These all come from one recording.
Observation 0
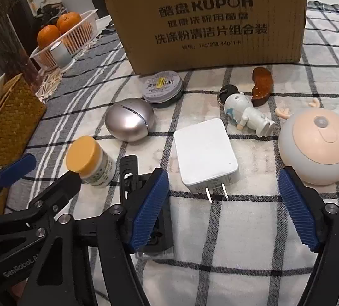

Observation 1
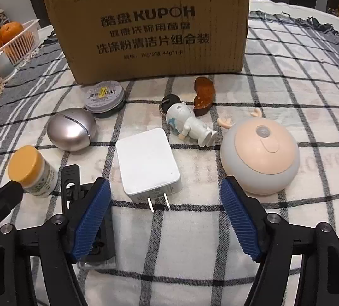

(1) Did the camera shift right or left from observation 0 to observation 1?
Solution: right
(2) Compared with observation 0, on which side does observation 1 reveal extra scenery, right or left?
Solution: right
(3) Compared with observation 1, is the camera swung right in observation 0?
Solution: no
